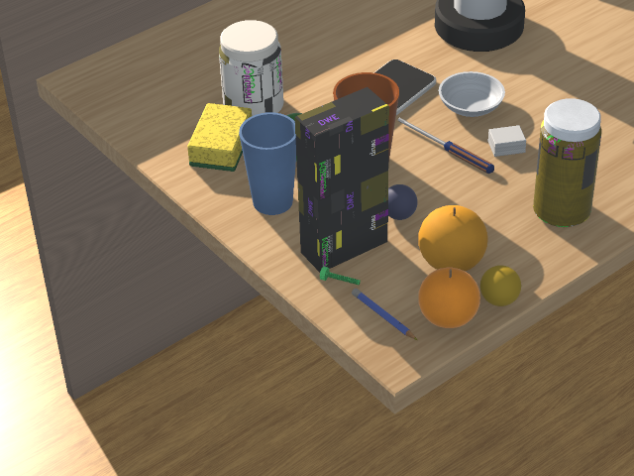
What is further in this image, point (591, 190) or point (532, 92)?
point (532, 92)

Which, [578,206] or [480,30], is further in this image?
[480,30]

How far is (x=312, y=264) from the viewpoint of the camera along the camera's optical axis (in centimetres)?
160.8

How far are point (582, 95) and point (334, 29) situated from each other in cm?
34.1

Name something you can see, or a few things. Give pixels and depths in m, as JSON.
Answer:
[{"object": "ball", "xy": [401, 201], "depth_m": 1.632}, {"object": "bowl", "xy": [472, 93], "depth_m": 1.822}]

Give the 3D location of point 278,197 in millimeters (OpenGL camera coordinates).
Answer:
(-43, 45, -1653)

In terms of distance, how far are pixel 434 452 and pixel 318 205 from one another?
822 mm

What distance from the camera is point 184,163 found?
1744 mm

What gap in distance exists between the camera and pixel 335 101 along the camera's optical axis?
151.3cm

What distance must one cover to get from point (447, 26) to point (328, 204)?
0.445m

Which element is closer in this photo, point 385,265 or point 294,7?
point 385,265

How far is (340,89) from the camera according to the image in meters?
1.684

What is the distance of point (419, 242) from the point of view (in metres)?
1.579

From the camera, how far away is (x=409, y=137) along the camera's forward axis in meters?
1.769

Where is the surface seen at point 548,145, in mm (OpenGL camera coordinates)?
(246, 98, -1575)

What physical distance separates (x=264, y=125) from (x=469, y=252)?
0.276 m

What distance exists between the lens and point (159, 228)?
7.433 feet

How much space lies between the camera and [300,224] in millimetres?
1593
